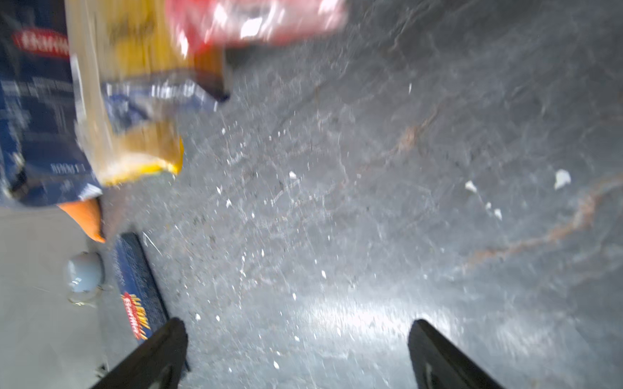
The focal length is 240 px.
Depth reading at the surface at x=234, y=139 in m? 0.305
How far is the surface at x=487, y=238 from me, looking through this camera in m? 0.185
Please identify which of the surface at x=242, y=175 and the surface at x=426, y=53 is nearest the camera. surface at x=426, y=53
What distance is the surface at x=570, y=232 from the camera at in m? 0.164
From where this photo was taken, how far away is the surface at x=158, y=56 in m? 0.111
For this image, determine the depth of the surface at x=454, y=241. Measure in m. 0.196
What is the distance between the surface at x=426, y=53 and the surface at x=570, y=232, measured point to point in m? 0.150
